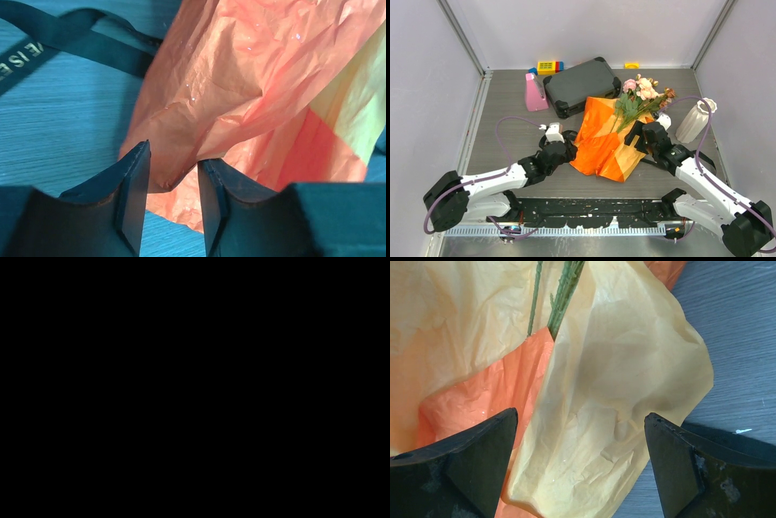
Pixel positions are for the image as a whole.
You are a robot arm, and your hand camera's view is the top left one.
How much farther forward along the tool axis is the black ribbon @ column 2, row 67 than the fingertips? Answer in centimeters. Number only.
7.3
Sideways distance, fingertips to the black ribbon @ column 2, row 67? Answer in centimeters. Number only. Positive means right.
-13.3
